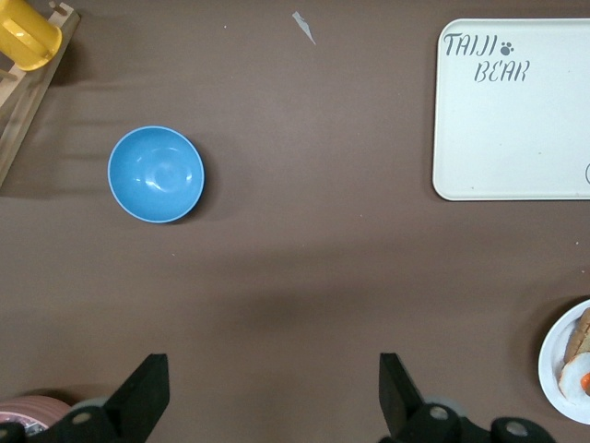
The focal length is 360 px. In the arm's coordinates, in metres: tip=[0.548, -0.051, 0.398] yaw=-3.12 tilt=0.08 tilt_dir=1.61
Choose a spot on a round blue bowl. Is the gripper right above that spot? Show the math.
Round blue bowl: pixel (157, 173)
Going straight down, the gripper lands at: (290, 223)
Offset right in the image ≈ -0.198 m
Offset up in the image ≈ 0.082 m
Image right, in the arm's axes = (cos(yaw), sin(yaw)) = (cos(-3.12), sin(-3.12)) = (-1.000, -0.022)
Image up, in the arm's axes = (-sin(yaw), cos(yaw)) = (0.022, -1.000)
Move = offset right × image right + offset up × image up = -0.198 × (-1.000, -0.022) + 0.082 × (0.022, -1.000) = (0.200, -0.078) m
New position = tip + move = (0.548, -0.051) + (0.200, -0.078) = (0.748, -0.129) m
Length of the move = √(0.200² + (-0.078)²) = 0.215 m
Lined up (within 0.02 m)? 0.215 ≥ 0.02, so no
